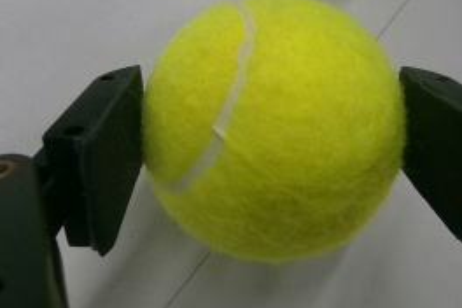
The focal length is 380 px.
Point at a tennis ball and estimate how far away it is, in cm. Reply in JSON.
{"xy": [273, 105], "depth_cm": 7.8}
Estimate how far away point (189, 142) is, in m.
0.09
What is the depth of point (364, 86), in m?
0.09
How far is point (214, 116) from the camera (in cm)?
8.1
